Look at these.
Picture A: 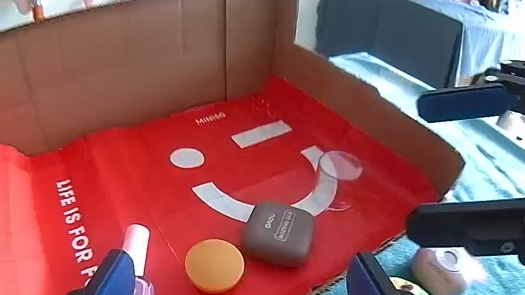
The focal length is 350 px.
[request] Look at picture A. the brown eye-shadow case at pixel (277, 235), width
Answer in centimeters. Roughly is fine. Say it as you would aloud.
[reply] five centimetres
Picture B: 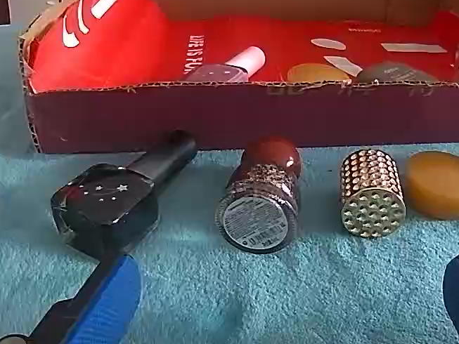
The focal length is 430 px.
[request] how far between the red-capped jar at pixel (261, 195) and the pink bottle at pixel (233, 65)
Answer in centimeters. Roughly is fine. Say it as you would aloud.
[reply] thirteen centimetres
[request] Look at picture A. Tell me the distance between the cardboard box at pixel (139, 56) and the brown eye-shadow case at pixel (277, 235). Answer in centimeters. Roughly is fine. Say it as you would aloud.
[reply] twenty-two centimetres
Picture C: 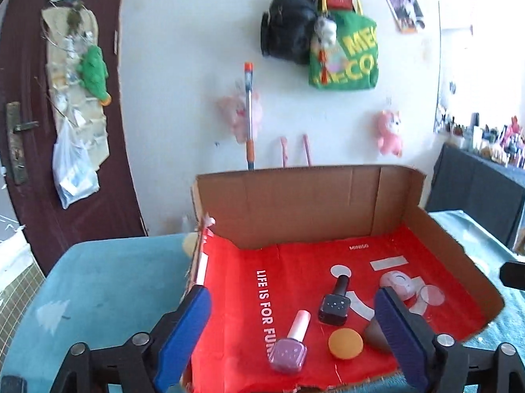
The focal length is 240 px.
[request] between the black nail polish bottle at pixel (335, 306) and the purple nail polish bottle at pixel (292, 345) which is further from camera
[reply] the black nail polish bottle
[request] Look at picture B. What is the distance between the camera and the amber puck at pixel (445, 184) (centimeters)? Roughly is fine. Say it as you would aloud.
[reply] eighteen centimetres
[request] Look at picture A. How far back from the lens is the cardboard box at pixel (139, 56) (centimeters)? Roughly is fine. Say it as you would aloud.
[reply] thirty-three centimetres
